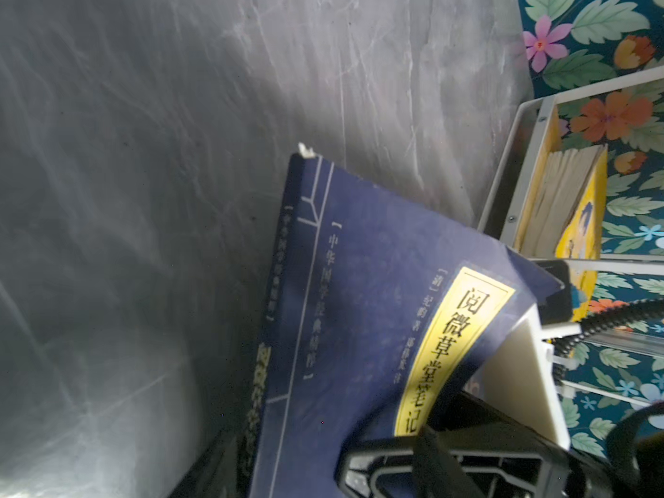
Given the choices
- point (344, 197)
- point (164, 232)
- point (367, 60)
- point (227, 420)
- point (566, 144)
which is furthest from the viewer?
point (566, 144)

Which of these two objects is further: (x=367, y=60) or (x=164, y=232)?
(x=367, y=60)

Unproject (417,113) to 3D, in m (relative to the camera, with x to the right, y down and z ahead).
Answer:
(0.061, -0.090, 0.234)

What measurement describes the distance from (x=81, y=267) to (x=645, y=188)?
2.285 feet

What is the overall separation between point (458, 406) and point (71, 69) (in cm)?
21.6

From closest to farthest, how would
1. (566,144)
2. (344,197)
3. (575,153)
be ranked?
(344,197) < (575,153) < (566,144)

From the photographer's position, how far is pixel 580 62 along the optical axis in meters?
0.416

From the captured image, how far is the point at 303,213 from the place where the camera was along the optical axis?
83 millimetres

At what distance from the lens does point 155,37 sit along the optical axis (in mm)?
113

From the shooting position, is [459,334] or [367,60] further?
[367,60]

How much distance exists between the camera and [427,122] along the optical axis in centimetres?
24.3

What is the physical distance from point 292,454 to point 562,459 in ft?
0.367

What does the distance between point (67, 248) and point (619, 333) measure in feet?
3.494

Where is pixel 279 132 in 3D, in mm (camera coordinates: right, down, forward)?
(-25, -50, 151)

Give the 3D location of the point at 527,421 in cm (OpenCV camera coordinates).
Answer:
(10.6, 8.8, 17.1)

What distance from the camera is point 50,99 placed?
0.310ft

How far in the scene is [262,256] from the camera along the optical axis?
0.147 meters

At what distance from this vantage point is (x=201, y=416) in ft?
0.426

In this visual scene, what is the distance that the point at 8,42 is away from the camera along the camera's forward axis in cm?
8.8

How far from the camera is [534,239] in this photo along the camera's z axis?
0.996 feet

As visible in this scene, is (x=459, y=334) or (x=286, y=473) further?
(x=459, y=334)

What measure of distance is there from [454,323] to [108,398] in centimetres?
13.6

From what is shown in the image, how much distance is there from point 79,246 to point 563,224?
352 millimetres
